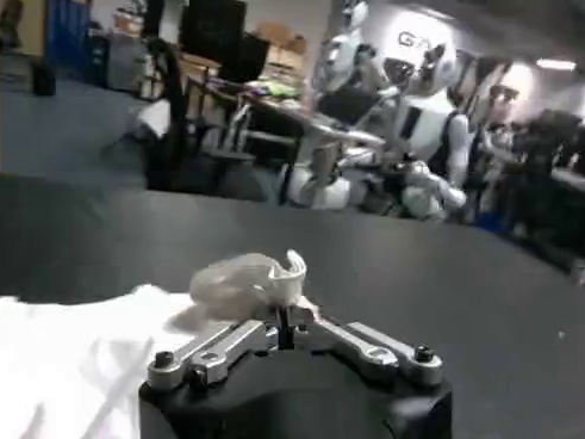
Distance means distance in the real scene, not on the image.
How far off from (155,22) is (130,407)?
3233 millimetres

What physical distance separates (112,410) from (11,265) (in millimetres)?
189

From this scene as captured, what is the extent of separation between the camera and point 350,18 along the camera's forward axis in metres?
2.83

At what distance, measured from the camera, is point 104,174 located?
266.1cm

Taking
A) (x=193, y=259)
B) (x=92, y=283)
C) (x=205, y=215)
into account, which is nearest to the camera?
(x=92, y=283)

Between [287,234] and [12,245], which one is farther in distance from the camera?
[287,234]

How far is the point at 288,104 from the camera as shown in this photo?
2.09 metres

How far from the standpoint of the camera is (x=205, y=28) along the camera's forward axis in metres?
2.16

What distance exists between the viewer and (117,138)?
3.46 metres

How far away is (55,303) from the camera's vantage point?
1.009 ft

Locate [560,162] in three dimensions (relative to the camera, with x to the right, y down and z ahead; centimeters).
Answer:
(221.7, -47.0, 342.3)

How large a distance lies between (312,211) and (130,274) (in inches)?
13.66

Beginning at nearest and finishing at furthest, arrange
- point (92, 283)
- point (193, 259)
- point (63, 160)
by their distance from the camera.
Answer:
point (92, 283) → point (193, 259) → point (63, 160)

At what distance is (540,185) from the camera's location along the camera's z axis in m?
3.24

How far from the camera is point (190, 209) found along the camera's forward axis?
0.54 meters

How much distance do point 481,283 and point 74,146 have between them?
3241 millimetres

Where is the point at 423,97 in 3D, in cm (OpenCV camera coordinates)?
(64.9, -60.9, 201.0)

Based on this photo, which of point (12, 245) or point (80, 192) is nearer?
point (12, 245)

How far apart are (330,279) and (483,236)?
43.4 centimetres

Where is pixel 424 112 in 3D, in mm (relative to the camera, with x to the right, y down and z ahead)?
(638, -518, 1960)

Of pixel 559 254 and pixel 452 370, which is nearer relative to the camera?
pixel 452 370

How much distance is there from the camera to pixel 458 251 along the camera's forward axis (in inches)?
26.12

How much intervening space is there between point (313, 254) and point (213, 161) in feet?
3.91
